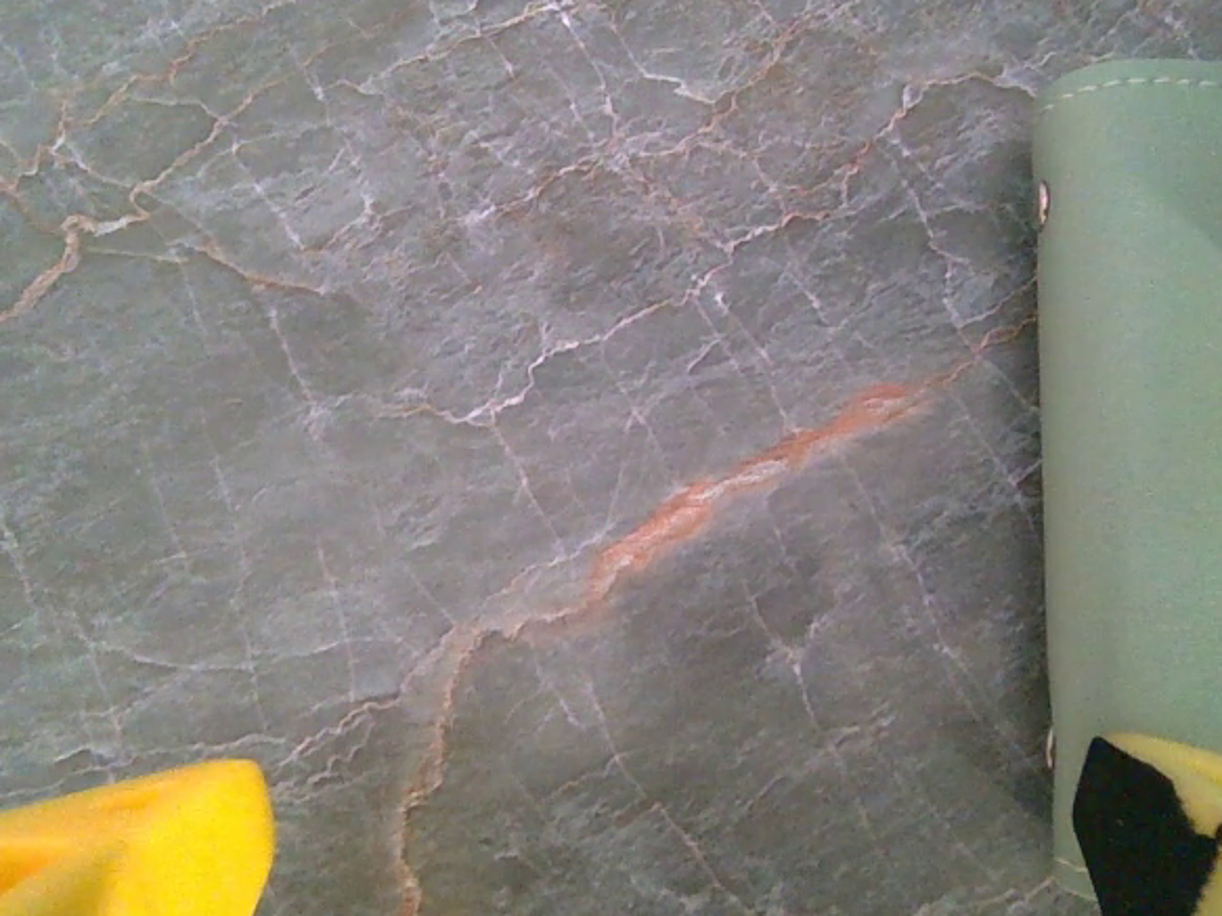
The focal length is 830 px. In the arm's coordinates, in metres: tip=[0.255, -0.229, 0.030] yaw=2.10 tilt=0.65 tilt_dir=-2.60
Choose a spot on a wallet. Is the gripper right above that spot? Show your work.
Wallet: pixel (1189, 175)
Going straight down, the gripper lands at: (675, 756)
Error right in the image ≈ 0.066 m
Error up in the image ≈ 0.071 m
Image right, in the arm's axes = (cos(yaw), sin(yaw)) = (cos(2.10), sin(2.10)) = (-0.505, 0.863)
Image up, in the arm's axes = (-sin(yaw), cos(yaw)) = (-0.863, -0.505)
Move = error right · image right + error up · image up = 0.066 · (-0.505, 0.863) + 0.071 · (-0.863, -0.505) = (-0.095, 0.021) m
Target = tip + move = (0.255, -0.229) + (-0.095, 0.021) = (0.160, -0.208) m
Distance to move = √((-0.095)² + 0.021²) = 0.097 m
Lined up (within 0.02 m)? 0.097 ≥ 0.02, so no
